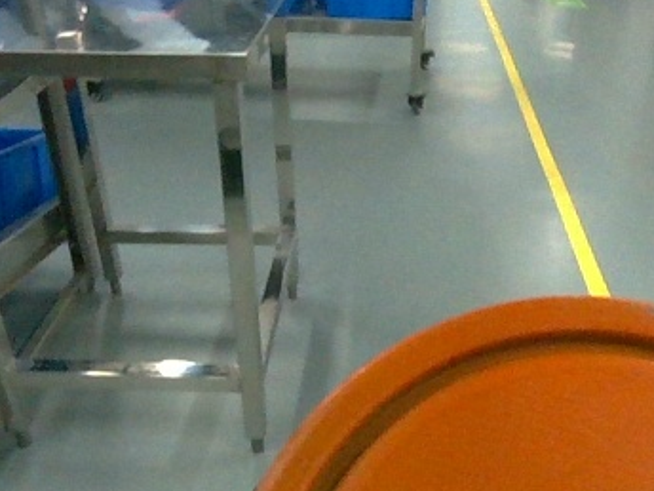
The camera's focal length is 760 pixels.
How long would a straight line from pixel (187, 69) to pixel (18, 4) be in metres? 0.50 metres
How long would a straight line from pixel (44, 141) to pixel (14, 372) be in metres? 0.71 metres
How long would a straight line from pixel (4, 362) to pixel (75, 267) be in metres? 0.57 metres
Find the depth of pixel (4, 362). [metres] About 1.44 metres from the camera.
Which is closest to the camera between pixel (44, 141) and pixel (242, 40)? Pixel (242, 40) is the nearer one.
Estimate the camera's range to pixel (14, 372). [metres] 1.44 metres from the camera.
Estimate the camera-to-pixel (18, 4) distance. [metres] About 1.44 metres.
